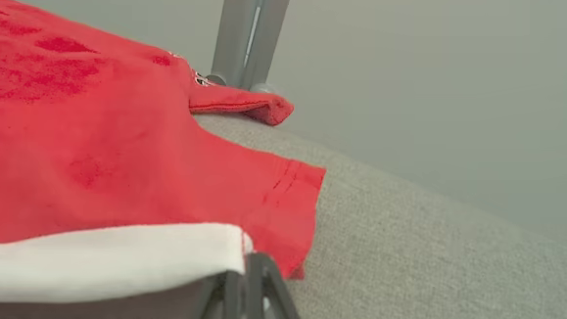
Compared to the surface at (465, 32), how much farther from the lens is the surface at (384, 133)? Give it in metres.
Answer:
0.082
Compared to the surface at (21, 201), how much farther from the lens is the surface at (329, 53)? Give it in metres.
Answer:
0.418
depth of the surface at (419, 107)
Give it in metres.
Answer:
0.578
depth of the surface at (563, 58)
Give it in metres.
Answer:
0.510
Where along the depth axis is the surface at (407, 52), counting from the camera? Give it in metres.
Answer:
0.553
